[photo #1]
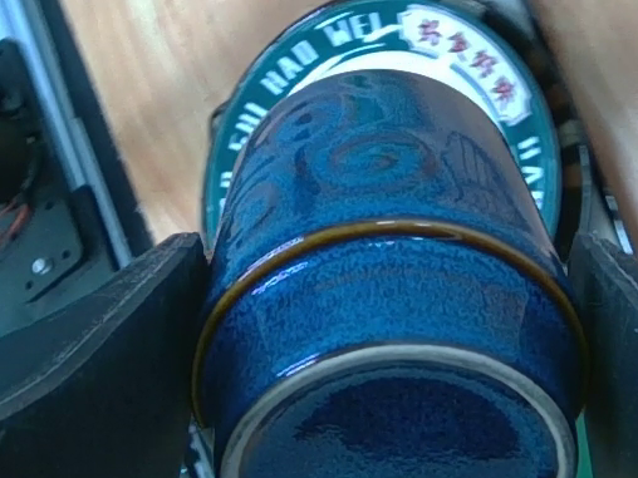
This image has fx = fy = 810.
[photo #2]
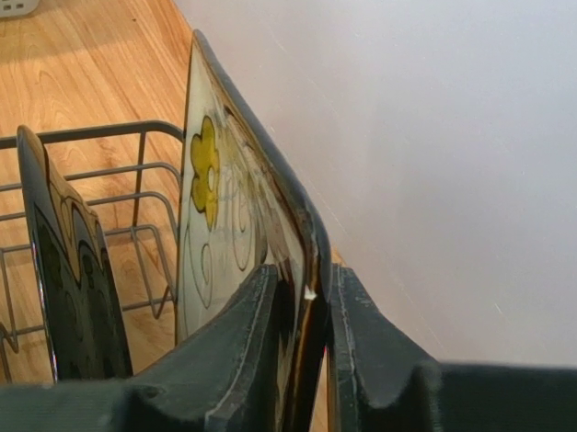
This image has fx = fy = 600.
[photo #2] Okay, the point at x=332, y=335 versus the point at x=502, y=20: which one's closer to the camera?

the point at x=332, y=335

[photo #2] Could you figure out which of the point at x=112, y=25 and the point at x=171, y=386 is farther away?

the point at x=112, y=25

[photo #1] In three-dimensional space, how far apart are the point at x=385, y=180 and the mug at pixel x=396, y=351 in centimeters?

3.0 cm

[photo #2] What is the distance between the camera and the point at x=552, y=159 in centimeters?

28.6 cm

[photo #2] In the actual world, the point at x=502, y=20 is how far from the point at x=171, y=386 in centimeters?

26.5 cm

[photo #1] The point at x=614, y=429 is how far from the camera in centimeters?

11.2 cm

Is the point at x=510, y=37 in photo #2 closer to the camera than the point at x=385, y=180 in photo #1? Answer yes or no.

no

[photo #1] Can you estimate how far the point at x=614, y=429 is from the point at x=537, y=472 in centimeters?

1.2 cm

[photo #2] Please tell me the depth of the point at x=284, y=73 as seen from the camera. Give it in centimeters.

46.6 cm

